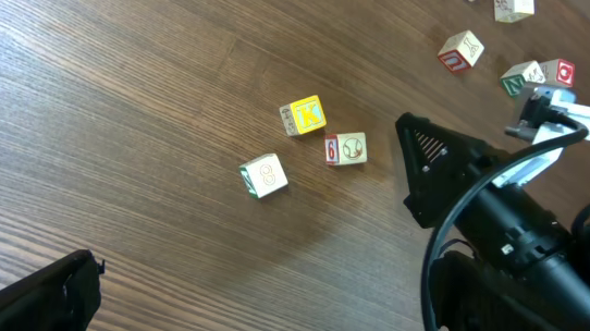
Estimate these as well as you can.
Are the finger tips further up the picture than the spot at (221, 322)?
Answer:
Yes.
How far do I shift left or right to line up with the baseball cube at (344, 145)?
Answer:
Estimate: 69mm to the right.
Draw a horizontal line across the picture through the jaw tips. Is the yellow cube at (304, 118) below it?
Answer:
No.
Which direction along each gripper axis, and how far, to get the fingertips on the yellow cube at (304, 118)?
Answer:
Move the gripper 30mm to the right, 48mm down and 229mm forward.
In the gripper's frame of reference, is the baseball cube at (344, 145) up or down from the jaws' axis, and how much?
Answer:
Go 75mm down.
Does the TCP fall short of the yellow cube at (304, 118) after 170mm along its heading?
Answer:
Yes.
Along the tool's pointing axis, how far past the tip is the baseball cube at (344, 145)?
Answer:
Something like 228mm.
